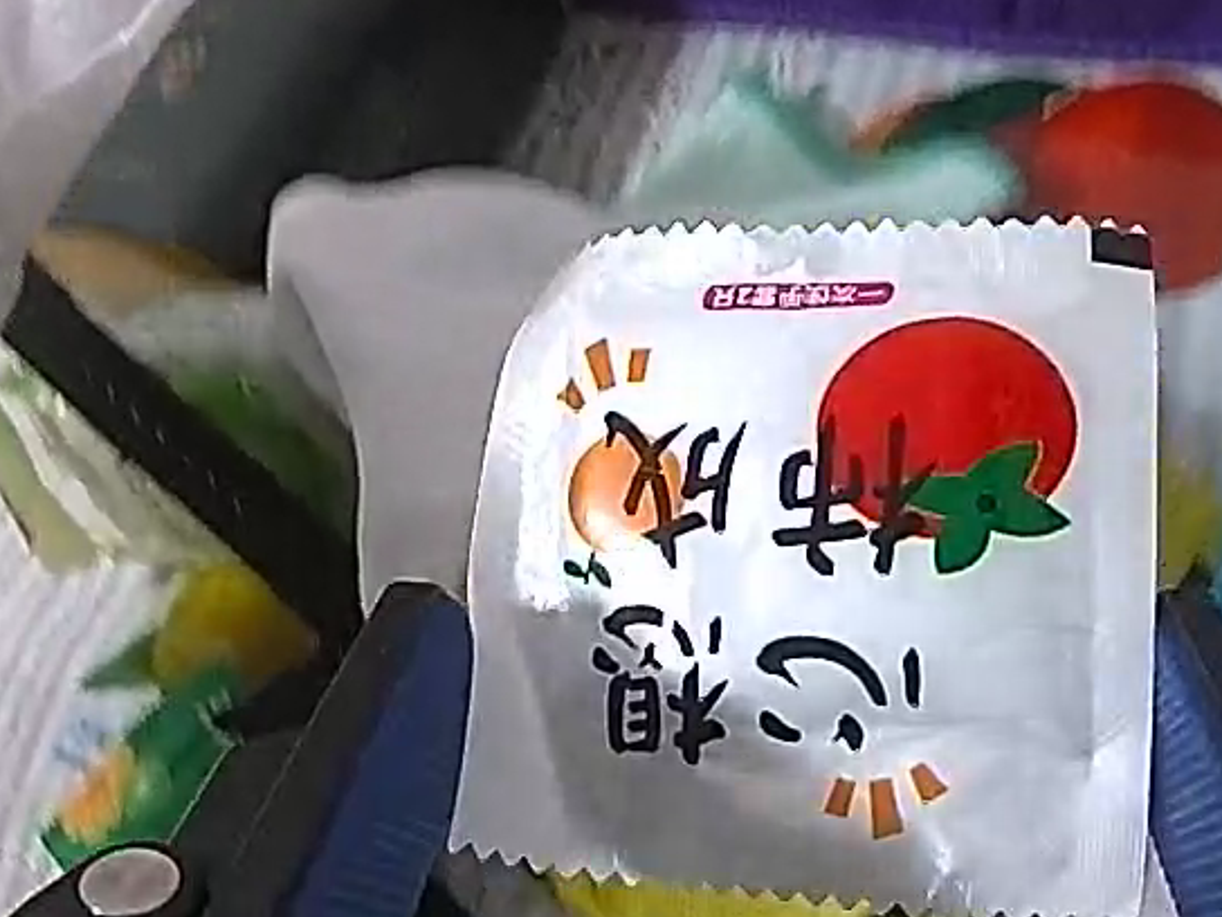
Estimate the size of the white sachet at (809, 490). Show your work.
True size ≈ 6.0 cm
Edge pixels: (795, 893), (819, 226)
Apparent size = √((819 - 795)² + (893 - 226)²) = 667 px
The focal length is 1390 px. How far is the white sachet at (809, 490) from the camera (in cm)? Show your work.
Depth = focal length · true size / apparent size = 1390 · 6.0 / 667 = 12.5 cm
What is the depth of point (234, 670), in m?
0.240
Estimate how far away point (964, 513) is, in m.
0.113
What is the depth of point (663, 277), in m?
0.133
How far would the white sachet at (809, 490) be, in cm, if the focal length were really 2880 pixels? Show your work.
Depth = focal length · true size / apparent size = 2880 · 6.0 / 667 = 25.9 cm
